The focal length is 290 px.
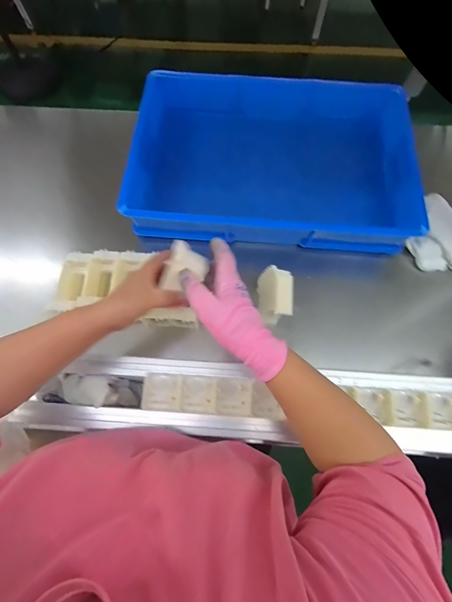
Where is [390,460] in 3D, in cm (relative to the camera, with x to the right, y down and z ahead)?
(15.5, 15.1, 27.5)

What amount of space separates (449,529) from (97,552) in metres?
0.88

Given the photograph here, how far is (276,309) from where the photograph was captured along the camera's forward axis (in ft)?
1.66

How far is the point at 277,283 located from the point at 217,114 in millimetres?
489

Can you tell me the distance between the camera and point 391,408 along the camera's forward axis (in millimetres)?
417

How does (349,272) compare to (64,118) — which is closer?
(349,272)

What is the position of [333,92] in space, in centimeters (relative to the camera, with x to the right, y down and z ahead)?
(25.6, -50.0, 69.7)

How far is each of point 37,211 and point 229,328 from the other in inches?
58.96

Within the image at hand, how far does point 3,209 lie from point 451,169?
69.98 inches

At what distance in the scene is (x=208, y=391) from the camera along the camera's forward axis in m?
0.42

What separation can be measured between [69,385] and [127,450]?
7.26 inches

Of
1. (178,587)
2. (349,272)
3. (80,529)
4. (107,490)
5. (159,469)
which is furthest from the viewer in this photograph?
(349,272)

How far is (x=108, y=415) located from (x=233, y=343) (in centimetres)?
23.5

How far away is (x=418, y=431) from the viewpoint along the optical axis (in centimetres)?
59.0

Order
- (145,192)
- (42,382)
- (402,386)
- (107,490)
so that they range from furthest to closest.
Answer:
(145,192), (402,386), (42,382), (107,490)

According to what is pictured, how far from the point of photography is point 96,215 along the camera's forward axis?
156.6 centimetres

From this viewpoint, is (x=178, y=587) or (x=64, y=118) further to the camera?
(x=64, y=118)

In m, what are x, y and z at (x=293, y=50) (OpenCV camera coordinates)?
(0.500, -1.869, 2.176)

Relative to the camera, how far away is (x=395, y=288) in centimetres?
75.3

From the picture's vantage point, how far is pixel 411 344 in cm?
86.2

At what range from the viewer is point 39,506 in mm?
224

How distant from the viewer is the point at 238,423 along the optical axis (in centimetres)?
41.8

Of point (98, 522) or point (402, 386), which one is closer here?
point (98, 522)
